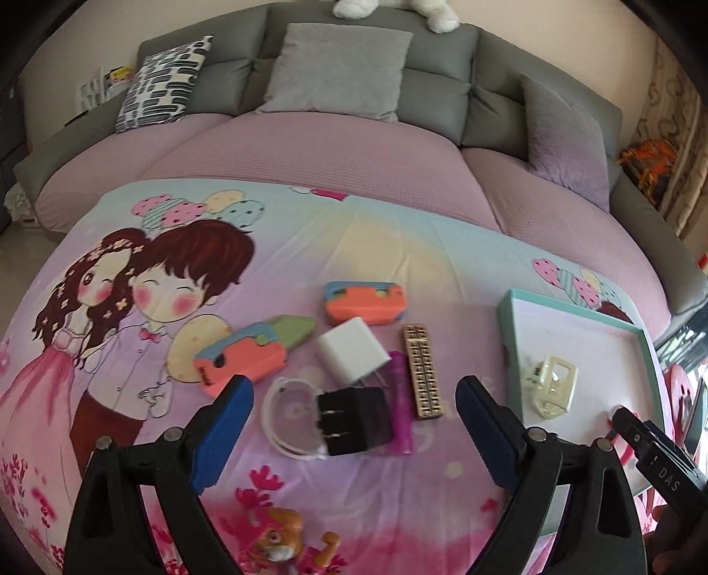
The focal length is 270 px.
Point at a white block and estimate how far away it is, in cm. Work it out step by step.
Pixel: (350, 350)
Opposite edges: (335, 327), (367, 375)
Apparent size = √((367 − 335)² + (375 − 327)²) = 58 px
Physical size ≈ 4.3 cm
Distance from the camera = focal length × physical size ÷ apparent size = 270 × 4.3 ÷ 58 = 20.0 cm
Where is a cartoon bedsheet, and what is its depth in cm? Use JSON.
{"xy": [168, 266], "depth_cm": 23.8}
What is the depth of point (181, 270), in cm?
23.8
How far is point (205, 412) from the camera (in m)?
0.081
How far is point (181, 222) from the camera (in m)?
0.281
